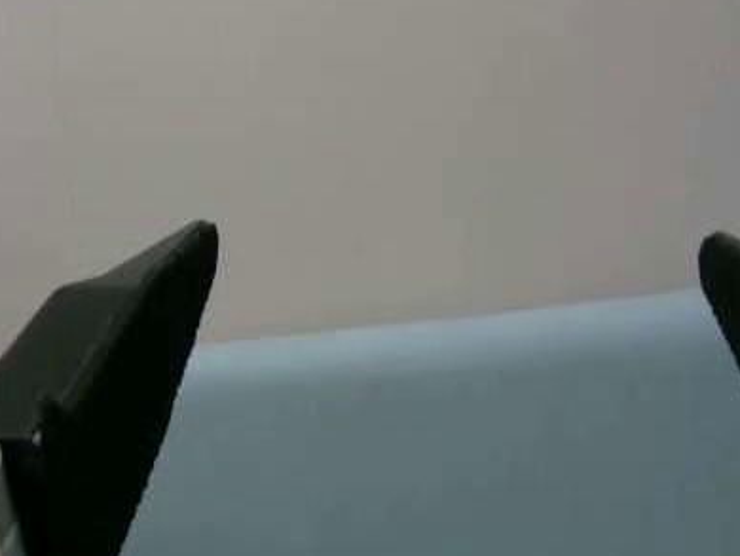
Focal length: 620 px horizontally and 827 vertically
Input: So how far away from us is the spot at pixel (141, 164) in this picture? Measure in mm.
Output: roughly 667 millimetres
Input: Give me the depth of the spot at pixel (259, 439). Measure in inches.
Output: roughly 21.0 inches
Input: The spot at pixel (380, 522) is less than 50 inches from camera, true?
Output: yep
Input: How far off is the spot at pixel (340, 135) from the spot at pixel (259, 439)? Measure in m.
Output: roughly 0.252 metres
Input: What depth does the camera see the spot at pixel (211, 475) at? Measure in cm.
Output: roughly 57.0 centimetres
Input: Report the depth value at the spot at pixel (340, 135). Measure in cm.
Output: roughly 64.8 centimetres
